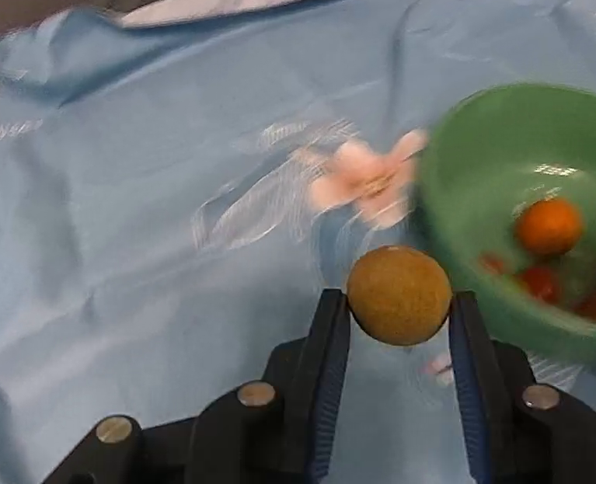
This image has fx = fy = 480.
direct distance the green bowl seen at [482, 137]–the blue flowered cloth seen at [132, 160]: 11 inches
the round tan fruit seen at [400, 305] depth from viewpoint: 4 inches
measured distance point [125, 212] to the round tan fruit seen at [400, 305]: 11 inches
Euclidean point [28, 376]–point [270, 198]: 8 inches
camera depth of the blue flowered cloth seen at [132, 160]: 15 inches
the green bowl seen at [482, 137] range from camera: 12 inches
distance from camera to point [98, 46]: 17 inches
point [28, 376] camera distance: 11 inches
